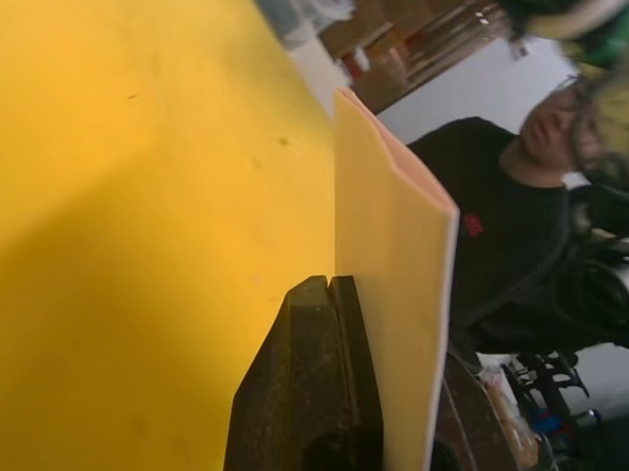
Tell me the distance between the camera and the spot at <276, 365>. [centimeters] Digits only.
6
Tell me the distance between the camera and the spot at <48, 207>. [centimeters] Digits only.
12
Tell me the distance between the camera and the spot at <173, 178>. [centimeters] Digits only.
17
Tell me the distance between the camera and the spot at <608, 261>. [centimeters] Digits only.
46
